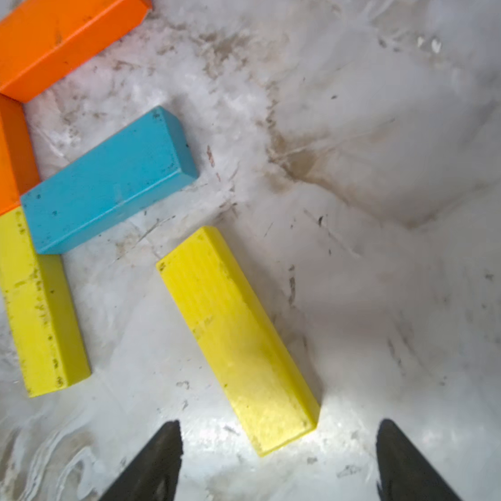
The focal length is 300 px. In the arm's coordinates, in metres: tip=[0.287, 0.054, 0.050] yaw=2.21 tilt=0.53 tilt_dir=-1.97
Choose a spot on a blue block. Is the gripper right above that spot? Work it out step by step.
Blue block: pixel (140, 165)
Spot straight below the gripper: (299, 402)
Gap right in the image: about -0.071 m
Gap up in the image: about 0.090 m
Image right, in the arm's axes = (cos(yaw), sin(yaw)) = (cos(2.21), sin(2.21)) = (-0.597, 0.803)
Image up, in the arm's axes = (-sin(yaw), cos(yaw)) = (-0.803, -0.597)
Move = gap right * image right + gap up * image up = -0.071 * (-0.597, 0.803) + 0.090 * (-0.803, -0.597) = (-0.030, -0.111) m
Goal = tip + move = (0.287, 0.054) + (-0.030, -0.111) = (0.257, -0.057) m
Length of the move = sqrt((-0.030)^2 + (-0.111)^2) = 0.115 m
Lined up (within 0.02 m)? 0.115 >= 0.02, so no
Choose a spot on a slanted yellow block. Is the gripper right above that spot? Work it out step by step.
Slanted yellow block: pixel (265, 388)
Spot straight below the gripper: (299, 402)
Gap right in the image: about -0.014 m
Gap up in the image: about 0.004 m
Image right, in the arm's axes = (cos(yaw), sin(yaw)) = (cos(2.21), sin(2.21)) = (-0.597, 0.803)
Image up, in the arm's axes = (-sin(yaw), cos(yaw)) = (-0.803, -0.597)
Move = gap right * image right + gap up * image up = -0.014 * (-0.597, 0.803) + 0.004 * (-0.803, -0.597) = (0.005, -0.014) m
Goal = tip + move = (0.287, 0.054) + (0.005, -0.014) = (0.292, 0.040) m
Length of the move = sqrt(0.005^2 + (-0.014)^2) = 0.015 m
Lined up (within 0.02 m)? 0.015 < 0.02, so yes
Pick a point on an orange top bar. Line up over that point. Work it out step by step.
Orange top bar: pixel (53, 33)
Spot straight below the gripper: (299, 402)
Gap right in the image: about -0.118 m
Gap up in the image: about 0.151 m
Image right, in the arm's axes = (cos(yaw), sin(yaw)) = (cos(2.21), sin(2.21)) = (-0.597, 0.803)
Image up, in the arm's axes = (-sin(yaw), cos(yaw)) = (-0.803, -0.597)
Move = gap right * image right + gap up * image up = -0.118 * (-0.597, 0.803) + 0.151 * (-0.803, -0.597) = (-0.051, -0.185) m
Goal = tip + move = (0.287, 0.054) + (-0.051, -0.185) = (0.236, -0.131) m
Length of the move = sqrt((-0.051)^2 + (-0.185)^2) = 0.192 m
Lined up before the move (within 0.02 m)? 0.192 >= 0.02, so no
